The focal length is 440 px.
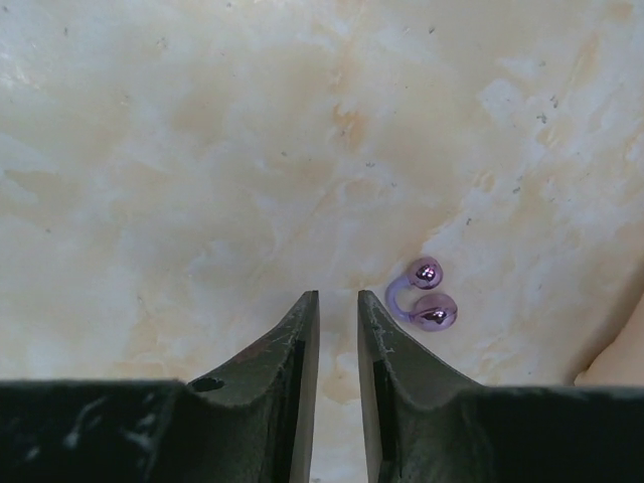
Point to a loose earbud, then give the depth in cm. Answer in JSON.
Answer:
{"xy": [440, 313], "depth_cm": 18.2}

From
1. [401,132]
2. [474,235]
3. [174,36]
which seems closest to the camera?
[174,36]

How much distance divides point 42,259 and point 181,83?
7.7cm

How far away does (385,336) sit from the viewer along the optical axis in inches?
4.03

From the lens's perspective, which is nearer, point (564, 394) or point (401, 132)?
point (564, 394)

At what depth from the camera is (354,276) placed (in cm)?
17.2

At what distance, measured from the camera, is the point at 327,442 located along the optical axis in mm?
204

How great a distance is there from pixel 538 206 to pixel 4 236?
0.636ft

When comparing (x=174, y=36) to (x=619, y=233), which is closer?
(x=174, y=36)

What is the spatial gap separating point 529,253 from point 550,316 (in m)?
0.038

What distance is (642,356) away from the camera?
0.175 meters

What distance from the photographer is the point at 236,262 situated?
163 millimetres

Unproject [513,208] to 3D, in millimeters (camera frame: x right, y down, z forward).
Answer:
(77, -13, 170)

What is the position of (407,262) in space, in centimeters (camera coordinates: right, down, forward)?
(3.4, 0.8, 17.3)

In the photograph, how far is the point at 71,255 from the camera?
0.154 m

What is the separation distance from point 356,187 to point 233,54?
59 millimetres

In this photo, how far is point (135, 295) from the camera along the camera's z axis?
16.3 cm

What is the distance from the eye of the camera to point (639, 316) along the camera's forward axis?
0.183 m
